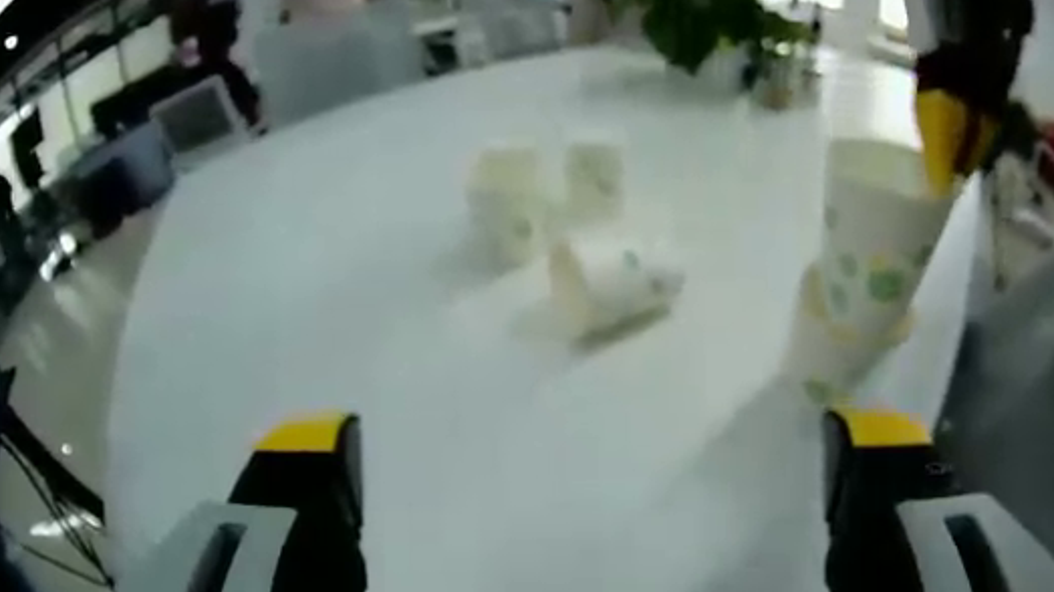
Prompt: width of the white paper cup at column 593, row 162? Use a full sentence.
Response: The breadth of the white paper cup at column 593, row 162 is about 5.6 cm.

